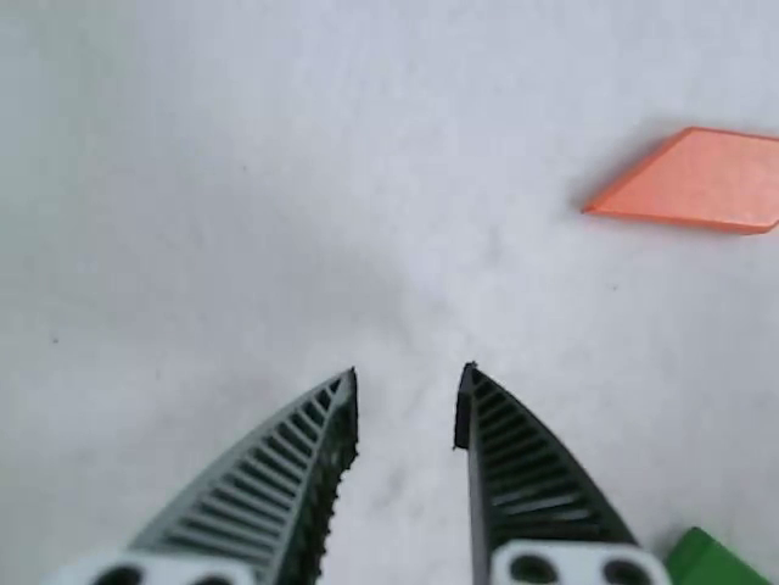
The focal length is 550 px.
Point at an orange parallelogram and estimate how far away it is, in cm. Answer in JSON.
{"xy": [694, 183], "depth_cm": 13.9}
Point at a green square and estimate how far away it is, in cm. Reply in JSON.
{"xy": [719, 558], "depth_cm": 14.2}
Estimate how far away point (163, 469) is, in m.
0.142
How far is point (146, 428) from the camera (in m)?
0.142
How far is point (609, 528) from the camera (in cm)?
8.0
